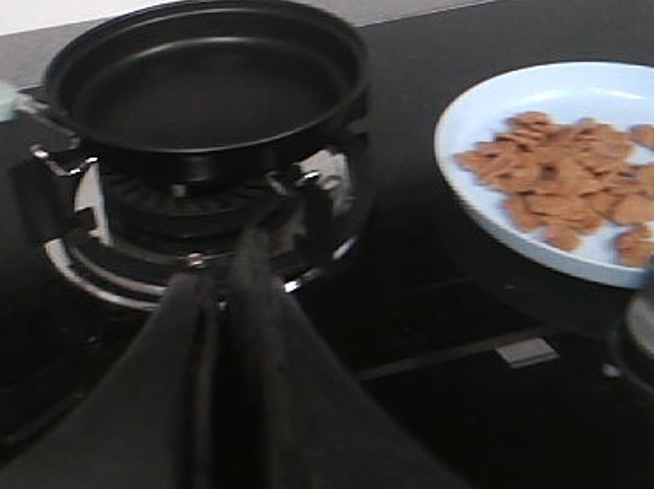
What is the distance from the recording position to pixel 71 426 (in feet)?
0.261

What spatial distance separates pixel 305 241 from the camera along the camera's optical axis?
421 mm

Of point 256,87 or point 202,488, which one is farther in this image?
point 256,87

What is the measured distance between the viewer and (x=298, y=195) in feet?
1.301

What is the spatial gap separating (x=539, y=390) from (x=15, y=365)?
0.227 meters

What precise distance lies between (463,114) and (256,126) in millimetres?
142

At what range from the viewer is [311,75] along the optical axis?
45.9 cm

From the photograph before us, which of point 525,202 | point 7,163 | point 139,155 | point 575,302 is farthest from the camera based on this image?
point 7,163

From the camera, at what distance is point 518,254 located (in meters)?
0.443

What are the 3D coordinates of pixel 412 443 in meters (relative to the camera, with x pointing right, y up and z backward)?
(0.007, -0.017, -0.080)

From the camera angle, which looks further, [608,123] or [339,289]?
[608,123]

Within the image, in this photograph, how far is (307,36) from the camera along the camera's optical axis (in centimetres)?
46.9

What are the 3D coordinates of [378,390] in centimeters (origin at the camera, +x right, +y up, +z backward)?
(2.1, -6.1, -38.1)

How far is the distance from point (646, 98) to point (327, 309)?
0.798 ft

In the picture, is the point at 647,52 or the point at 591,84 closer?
the point at 591,84

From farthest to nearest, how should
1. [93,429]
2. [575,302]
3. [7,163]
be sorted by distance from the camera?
[7,163] > [575,302] > [93,429]

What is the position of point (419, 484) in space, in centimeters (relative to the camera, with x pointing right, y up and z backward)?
(0.7, -1.9, -7.3)

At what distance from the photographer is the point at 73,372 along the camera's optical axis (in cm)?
38.7

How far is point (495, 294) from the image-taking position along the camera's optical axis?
16.66 inches

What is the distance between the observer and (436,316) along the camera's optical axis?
413mm

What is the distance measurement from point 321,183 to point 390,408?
100 mm

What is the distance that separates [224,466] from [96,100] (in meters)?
0.376
